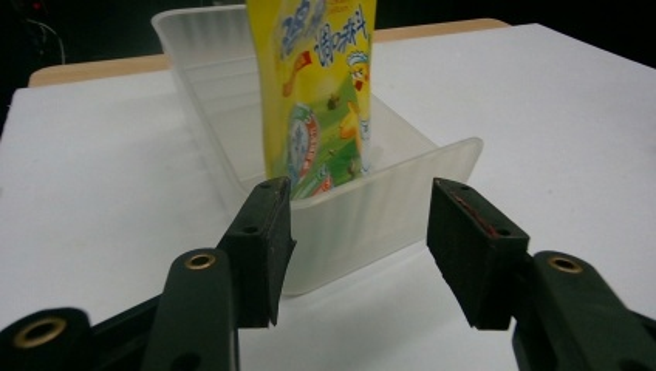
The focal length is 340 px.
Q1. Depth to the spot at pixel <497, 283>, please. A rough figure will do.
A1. ~0.07 meters

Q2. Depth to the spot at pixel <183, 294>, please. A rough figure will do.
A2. ~0.06 meters

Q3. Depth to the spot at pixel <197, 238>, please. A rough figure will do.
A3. ~0.28 meters

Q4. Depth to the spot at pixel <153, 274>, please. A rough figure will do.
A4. ~0.25 meters

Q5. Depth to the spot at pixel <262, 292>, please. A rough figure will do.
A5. ~0.08 meters

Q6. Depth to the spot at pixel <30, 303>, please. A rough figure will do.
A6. ~0.23 meters

